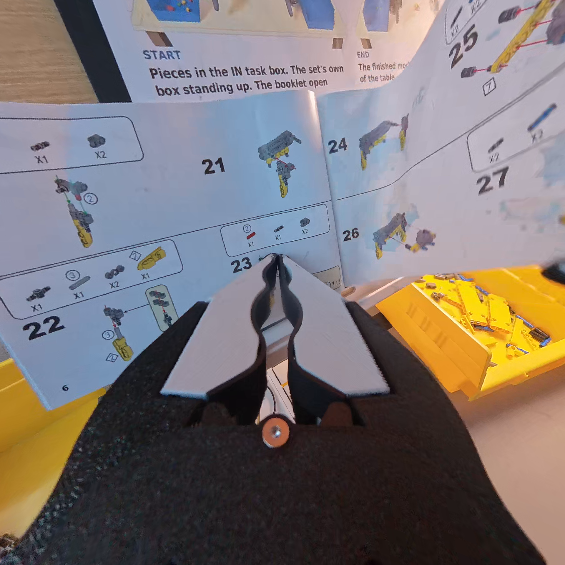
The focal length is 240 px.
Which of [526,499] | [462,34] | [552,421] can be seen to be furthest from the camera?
[552,421]

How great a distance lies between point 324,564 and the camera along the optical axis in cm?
3.6

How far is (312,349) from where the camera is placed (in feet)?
0.251

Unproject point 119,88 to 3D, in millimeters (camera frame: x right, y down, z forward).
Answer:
(-70, -84, 102)

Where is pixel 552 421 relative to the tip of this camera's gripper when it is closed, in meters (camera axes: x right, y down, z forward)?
(0.295, 0.166, 0.106)

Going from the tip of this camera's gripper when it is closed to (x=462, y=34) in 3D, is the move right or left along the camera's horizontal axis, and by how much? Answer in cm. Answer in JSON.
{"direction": "right", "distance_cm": 7.1}

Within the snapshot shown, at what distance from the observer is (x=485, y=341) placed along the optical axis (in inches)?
12.80

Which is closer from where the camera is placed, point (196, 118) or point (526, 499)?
point (196, 118)

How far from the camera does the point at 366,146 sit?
14.4 centimetres

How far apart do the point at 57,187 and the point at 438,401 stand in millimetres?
156

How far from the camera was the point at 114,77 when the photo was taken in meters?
0.101

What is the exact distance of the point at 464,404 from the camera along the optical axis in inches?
10.85

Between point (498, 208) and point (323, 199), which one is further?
point (323, 199)

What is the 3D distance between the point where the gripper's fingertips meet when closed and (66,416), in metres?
0.332

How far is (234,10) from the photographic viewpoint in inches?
4.66

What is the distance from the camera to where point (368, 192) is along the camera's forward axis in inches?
5.96

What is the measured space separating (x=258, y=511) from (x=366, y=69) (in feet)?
0.745

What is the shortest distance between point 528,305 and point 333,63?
417 millimetres

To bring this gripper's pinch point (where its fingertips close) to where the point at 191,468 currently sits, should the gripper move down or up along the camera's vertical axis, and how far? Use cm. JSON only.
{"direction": "down", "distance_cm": 5.1}

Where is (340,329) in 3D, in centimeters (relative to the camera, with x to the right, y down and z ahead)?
(2.1, 1.7, 8.4)

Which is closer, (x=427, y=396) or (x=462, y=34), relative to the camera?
(x=427, y=396)

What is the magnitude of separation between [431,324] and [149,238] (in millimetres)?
292

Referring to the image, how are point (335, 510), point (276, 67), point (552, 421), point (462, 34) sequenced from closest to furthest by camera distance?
point (335, 510) → point (462, 34) → point (276, 67) → point (552, 421)

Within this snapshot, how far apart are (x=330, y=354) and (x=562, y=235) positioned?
0.089m

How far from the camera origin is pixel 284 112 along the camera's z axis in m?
0.134

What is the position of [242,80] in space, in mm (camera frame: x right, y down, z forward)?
(-21, -107, 125)

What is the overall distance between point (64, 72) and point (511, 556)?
18.8cm
